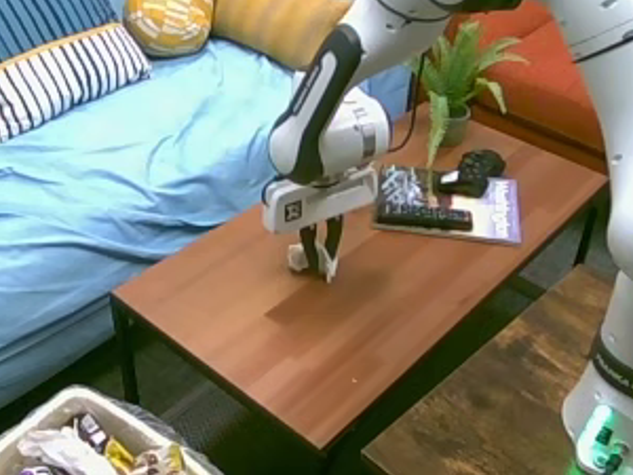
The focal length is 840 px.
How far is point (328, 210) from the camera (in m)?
1.32
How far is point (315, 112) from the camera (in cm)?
106.9
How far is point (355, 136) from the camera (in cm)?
113.8
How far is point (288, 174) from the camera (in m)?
1.13
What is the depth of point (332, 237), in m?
1.36
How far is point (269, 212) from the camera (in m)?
1.28
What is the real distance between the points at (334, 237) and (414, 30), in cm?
46.8
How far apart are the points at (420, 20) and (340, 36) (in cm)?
9.9
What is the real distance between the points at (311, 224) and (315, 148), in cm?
25.5
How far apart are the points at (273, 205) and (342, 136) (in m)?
0.19
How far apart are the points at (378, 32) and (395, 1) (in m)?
0.04
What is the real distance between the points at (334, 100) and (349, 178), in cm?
28.3
